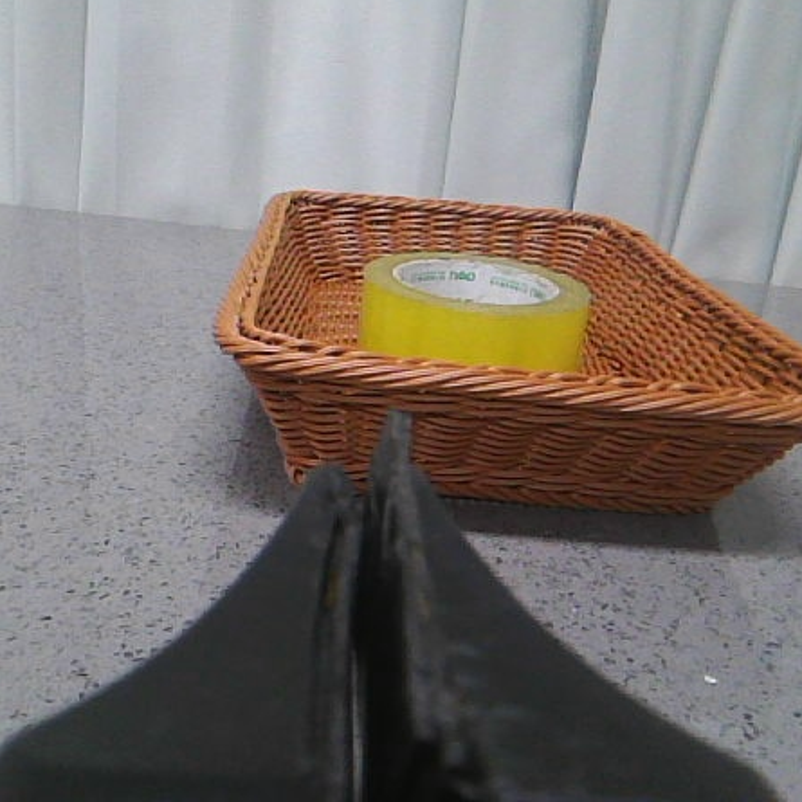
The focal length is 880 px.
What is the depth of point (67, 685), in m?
0.24
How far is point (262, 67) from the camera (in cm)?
74.4
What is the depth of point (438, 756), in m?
0.06
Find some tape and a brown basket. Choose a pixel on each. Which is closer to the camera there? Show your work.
Tape: pixel (474, 312), depth ≈ 38.6 cm
Brown basket: pixel (555, 422), depth ≈ 31.1 cm
Compare the depths: 31.1 < 38.6
Closer to the camera: brown basket
